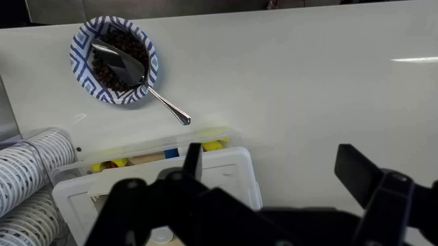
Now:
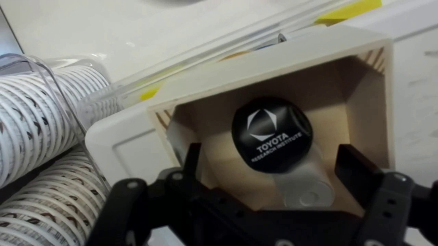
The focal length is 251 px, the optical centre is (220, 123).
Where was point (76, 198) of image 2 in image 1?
[40, 222]
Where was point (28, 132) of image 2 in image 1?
[22, 186]
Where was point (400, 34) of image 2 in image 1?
[211, 166]
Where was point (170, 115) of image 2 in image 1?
[97, 198]
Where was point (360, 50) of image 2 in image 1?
hidden
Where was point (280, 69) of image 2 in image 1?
hidden
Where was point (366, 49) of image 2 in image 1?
hidden
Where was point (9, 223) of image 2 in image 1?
[3, 235]
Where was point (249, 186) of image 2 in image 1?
hidden
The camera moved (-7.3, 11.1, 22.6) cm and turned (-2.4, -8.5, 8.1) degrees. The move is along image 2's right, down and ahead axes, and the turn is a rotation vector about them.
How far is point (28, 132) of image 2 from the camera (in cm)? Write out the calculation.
In image 1: (22, 186)
Lens distortion: small
Without the rotation = (22, 186) rotated by (2.4, 8.5, -8.1) degrees = (87, 192)
Shift in y = 192 − 132 = 60 px
Pixels from centre = 192 − 123 = 69 px
Depth = (focal length × move down − pixels from centre × move ahead) ÷ shift = (251 × 11.1 − 69 × 22.6) ÷ 60 = (2786.1 − 1559.4) ÷ 60 = 1226.7 ÷ 60 = 20.4 cm
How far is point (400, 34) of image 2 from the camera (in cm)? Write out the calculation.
In image 1: (211, 166)
Lens distortion: small
Without the rotation = (211, 166) rotated by (2.4, 8.5, -8.1) degrees = (254, 154)
Shift in x = 254 − 400 = -146 px
Pixels from centre = 254 − 220 = 34 px
Depth = (focal length × move right − pixels from centre × move ahead) ÷ shift = (251 × (-7.3) − 34 × 22.6) ÷ (-146) = (-1832.3 − 768.4) ÷ (-146) = -2600.7 ÷ (-146) = 17.8 cm
